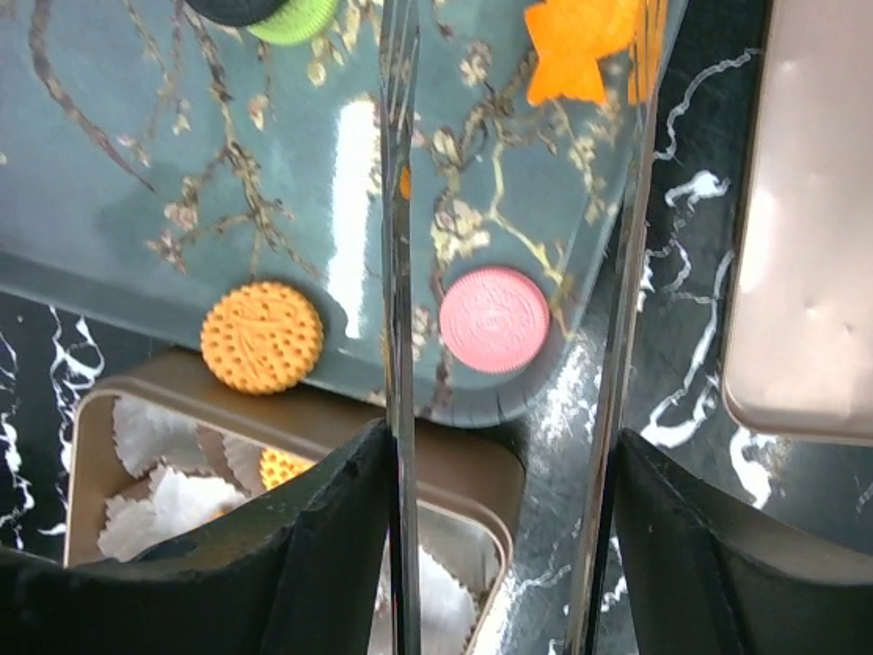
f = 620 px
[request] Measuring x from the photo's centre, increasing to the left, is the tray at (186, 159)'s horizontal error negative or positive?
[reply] positive
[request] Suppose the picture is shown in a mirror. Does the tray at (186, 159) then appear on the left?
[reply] no
